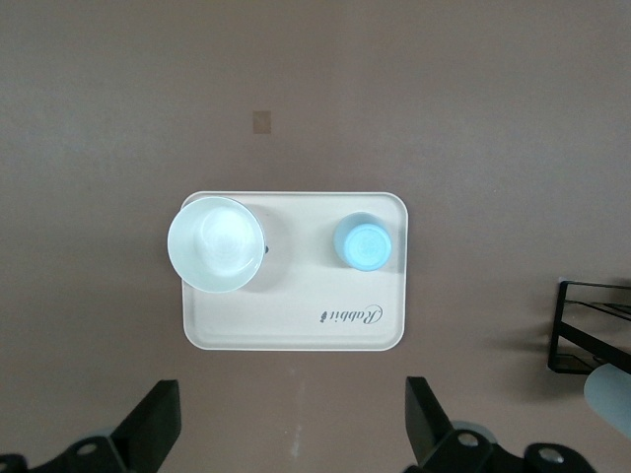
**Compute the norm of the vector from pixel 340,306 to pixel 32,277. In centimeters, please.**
43.7

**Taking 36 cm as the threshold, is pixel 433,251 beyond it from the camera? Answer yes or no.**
yes

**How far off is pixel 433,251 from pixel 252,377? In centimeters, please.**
31.4

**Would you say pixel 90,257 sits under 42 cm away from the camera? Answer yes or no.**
no

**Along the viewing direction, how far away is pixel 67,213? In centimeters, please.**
52.4

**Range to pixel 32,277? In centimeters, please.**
53.4

